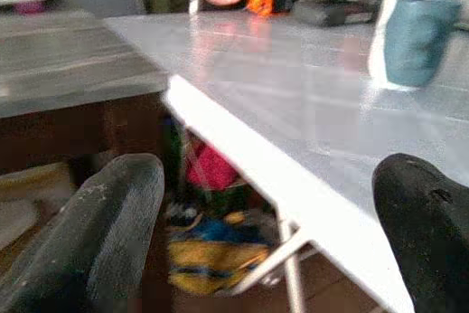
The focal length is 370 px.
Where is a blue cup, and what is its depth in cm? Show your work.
Location: (420, 23)
Endpoints: (386, 26), (445, 50)
Apparent size = sqrt((445 - 386)^2 + (50 - 26)^2) = 64 px
Actual size ≈ 6.3 cm
Distance from the camera = focal length * actual size / apparent size = 370 * 6.3 / 64 = 36.4 cm
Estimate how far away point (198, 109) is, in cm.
36.8
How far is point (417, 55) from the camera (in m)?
0.369
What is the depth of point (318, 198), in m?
0.241
